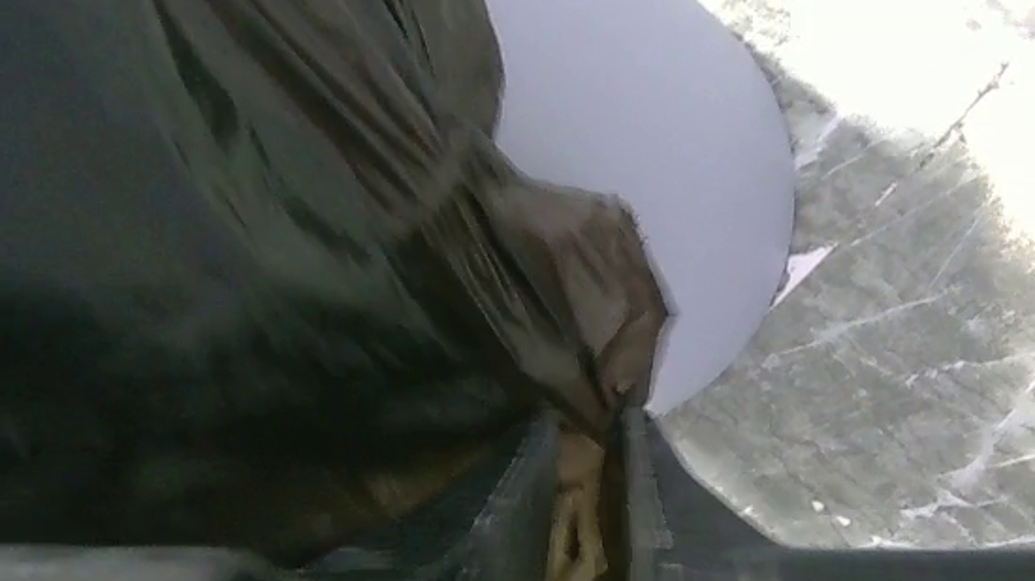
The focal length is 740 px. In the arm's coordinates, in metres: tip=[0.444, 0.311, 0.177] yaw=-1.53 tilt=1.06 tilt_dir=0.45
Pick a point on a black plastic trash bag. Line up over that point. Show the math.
Black plastic trash bag: pixel (424, 309)
Going straight down, the gripper lands at: (589, 424)
Error right in the picture ≈ -0.009 m
Error up in the picture ≈ 0.021 m
Picture right, in the arm's axes = (cos(yaw), sin(yaw)) = (cos(-1.53), sin(-1.53)) = (0.041, -0.999)
Picture up, in the arm's axes = (-sin(yaw), cos(yaw)) = (0.999, 0.041)
Move = error right × picture right + error up × picture up = -0.009 × (0.041, -0.999) + 0.021 × (0.999, 0.041) = (0.021, 0.010) m
Target = tip + move = (0.444, 0.311) + (0.021, 0.010) = (0.465, 0.321) m
Distance to move = √(0.021² + 0.010²) = 0.023 m
Lined up before moving (within 0.02 m)? 0.023 ≥ 0.02, so no
